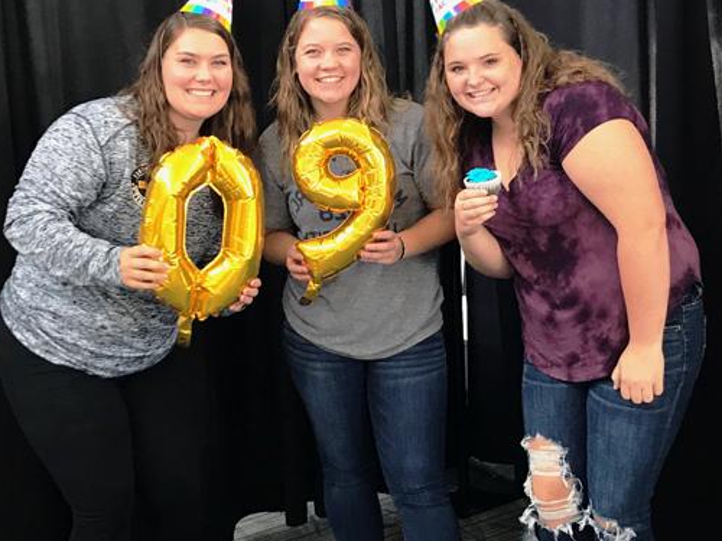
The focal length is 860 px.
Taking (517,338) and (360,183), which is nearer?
(360,183)

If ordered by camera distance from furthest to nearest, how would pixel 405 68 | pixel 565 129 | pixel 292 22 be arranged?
pixel 405 68 > pixel 292 22 > pixel 565 129

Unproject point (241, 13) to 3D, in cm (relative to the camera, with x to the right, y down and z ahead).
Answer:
(-34, -74, 244)

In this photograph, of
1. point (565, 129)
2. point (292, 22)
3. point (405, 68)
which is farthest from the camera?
point (405, 68)

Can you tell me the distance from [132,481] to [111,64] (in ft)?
3.55

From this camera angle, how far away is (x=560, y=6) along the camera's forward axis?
2.51m

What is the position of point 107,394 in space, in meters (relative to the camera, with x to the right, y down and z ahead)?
(-0.52, 0.26, 1.78)

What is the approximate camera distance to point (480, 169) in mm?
1632

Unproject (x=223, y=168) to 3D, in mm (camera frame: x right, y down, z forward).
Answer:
(-271, -201, 1680)

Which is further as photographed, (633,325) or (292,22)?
(292,22)

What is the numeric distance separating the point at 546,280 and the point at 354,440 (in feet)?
1.99

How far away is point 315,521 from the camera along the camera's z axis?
9.13 feet

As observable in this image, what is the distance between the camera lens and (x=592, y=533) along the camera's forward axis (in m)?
1.79

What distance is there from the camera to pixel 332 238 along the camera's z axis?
1771 millimetres

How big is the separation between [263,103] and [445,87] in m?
0.89

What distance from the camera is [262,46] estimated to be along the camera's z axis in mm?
2458

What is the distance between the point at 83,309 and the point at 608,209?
1024 millimetres

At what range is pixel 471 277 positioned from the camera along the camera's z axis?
2.82 metres

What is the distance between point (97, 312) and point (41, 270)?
0.14m

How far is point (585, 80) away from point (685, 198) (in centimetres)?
79

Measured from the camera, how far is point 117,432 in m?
1.79

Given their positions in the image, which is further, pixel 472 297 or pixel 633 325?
pixel 472 297

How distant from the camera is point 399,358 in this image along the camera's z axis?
1.90 metres
